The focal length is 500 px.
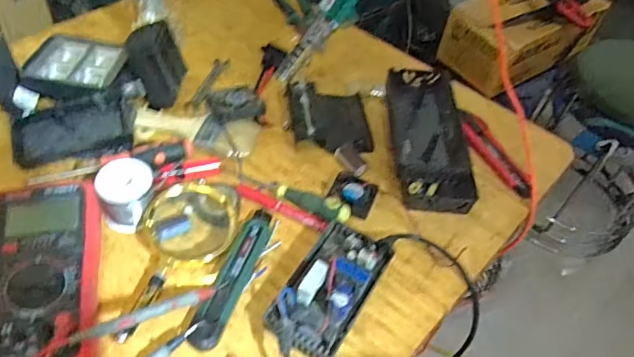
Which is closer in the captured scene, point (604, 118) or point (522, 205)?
point (522, 205)

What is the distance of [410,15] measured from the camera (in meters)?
1.447

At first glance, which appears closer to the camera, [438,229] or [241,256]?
[241,256]

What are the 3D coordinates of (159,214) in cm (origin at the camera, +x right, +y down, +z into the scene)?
(-16.9, 3.9, 52.7)

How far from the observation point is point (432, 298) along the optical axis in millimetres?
487

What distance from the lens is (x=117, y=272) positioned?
47.4 cm

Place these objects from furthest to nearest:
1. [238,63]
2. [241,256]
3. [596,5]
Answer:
1. [596,5]
2. [238,63]
3. [241,256]

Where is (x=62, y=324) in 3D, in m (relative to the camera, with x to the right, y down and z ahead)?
(-0.195, 0.112, 0.370)

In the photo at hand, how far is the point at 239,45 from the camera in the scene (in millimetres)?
733

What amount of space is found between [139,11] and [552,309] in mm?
1005

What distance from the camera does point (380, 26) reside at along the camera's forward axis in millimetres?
1467

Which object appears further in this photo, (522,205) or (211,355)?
(522,205)

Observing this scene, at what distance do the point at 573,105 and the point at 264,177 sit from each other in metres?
0.790

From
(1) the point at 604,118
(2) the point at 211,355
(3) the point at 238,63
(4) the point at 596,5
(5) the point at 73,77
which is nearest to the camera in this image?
(2) the point at 211,355

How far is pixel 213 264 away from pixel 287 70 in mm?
255

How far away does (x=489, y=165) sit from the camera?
61.8 cm

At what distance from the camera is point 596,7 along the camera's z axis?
1319mm

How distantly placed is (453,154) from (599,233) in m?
0.858

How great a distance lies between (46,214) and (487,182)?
475 millimetres

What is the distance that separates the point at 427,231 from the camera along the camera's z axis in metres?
0.539

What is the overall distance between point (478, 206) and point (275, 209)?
0.232 m

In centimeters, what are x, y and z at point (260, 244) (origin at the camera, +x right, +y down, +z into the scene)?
(-5.8, 6.8, 50.4)

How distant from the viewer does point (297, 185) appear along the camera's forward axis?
569 millimetres
